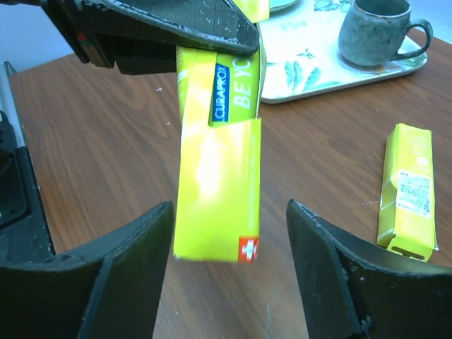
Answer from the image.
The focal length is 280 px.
Query: What is the forward (approach-axis) distance from the jaw tips to the yellow toothpaste carton @ [407, 233]?
Result: 4.2 centimetres
Query: How much further along its pointing direction must the tool tip go to reach the level of the round grey mug?
Result: 33.1 centimetres
Query: what's the forward distance to the floral tray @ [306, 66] from the fingertips along the approach axis
Result: 35.8 centimetres
Query: How far across, left or right, is the round grey mug from the jaws?
Result: right by 20.8 centimetres
Query: State the lateral offset of the floral tray with respect to the gripper tips.
Result: right by 12.8 centimetres
